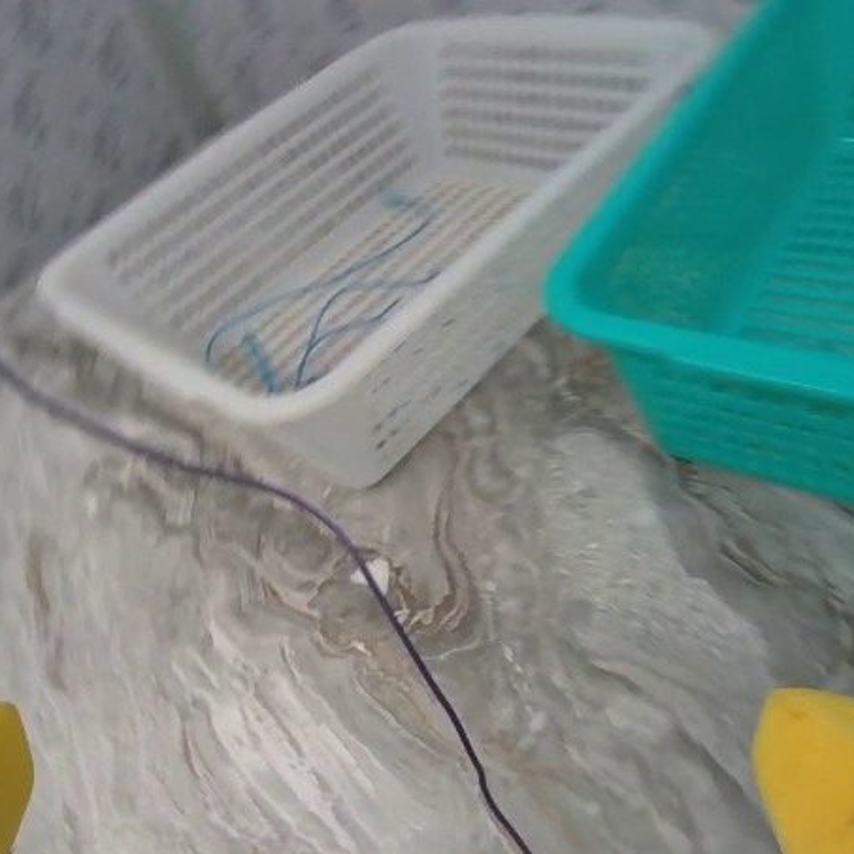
Query: Which way along the image's horizontal axis does the teal basket @ (777,274) need to go to meet the marbled table cloth @ (609,598)? Reply with left or right.
Result: Left.
Query: To get to the marbled table cloth @ (609,598), what vertical direction in the photo does the teal basket @ (777,274) need to move in?
Result: Down.
Query: Moving the gripper 14 centimetres ahead, are its fingertips carried past the teal basket @ (777,274)? Answer yes or no.
Result: No.
